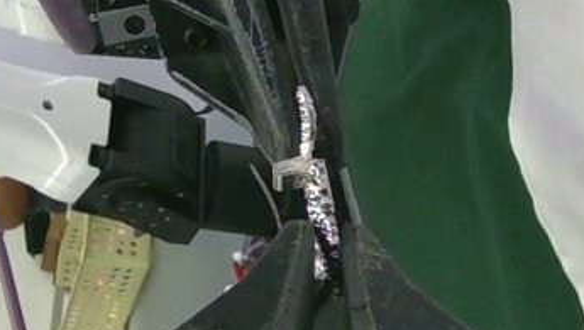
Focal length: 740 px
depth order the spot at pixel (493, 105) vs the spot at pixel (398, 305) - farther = The spot at pixel (493, 105)
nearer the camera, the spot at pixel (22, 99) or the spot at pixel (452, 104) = The spot at pixel (452, 104)
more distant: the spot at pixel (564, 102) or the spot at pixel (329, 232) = The spot at pixel (564, 102)
